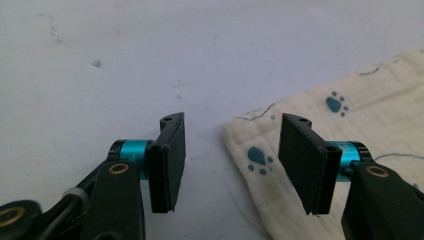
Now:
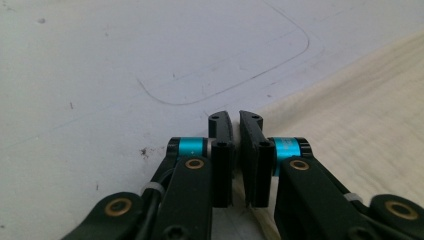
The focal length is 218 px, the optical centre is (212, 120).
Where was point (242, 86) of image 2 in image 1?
hidden
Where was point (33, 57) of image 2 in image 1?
[86, 125]
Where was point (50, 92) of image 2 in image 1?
hidden
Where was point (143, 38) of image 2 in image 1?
[226, 107]
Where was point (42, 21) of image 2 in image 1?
[97, 64]
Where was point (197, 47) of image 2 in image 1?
hidden
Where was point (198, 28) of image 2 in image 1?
[294, 97]
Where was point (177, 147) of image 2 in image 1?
on the gripper
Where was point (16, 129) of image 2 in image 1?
out of view
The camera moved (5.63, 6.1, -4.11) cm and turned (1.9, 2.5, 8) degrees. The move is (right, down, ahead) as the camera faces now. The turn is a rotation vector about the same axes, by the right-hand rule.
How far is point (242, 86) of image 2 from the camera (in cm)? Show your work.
In image 1: hidden, so can't triangulate
Depth by eye ≈ 14.8 cm
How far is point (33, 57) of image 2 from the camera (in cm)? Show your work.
In image 1: (86, 125)
Lens distortion: small
Corrected for the turn = (86, 125) rotated by (-1.9, -2.5, -8) degrees = (75, 151)
Disparity in y = 151 - 57 = 94 px
Pixels from centre = 151 - 120 = 31 px
Depth = (focal length · move down - pixels from centre · move ahead) / disparity = (218 · 6.1 - 31 · (-4.11)) / 94 = (1329.8 - (-127.41)) / 94 = 1457.21 / 94 = 15.5 cm
